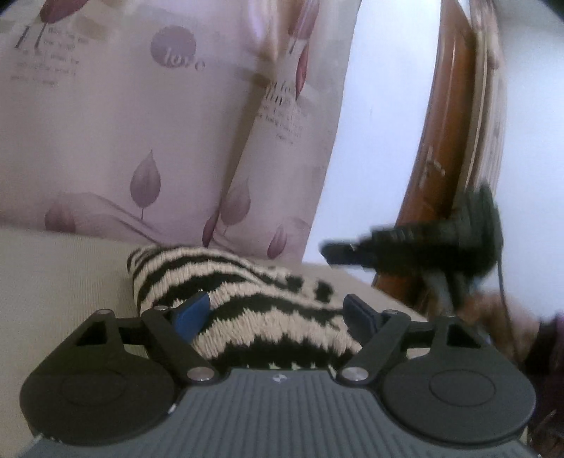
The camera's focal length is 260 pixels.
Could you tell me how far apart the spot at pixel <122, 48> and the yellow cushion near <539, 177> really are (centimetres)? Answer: not in view
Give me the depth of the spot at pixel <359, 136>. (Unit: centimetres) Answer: 64.2 cm
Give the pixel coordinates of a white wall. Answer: <373, 123>
